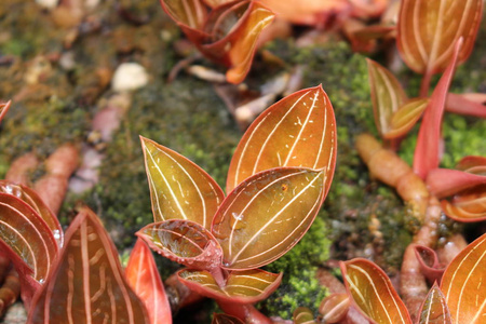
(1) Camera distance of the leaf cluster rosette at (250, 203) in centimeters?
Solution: 24.6 centimeters.
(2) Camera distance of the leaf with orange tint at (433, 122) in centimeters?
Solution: 27.7 centimeters.
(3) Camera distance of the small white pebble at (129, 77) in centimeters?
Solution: 33.7 centimeters.
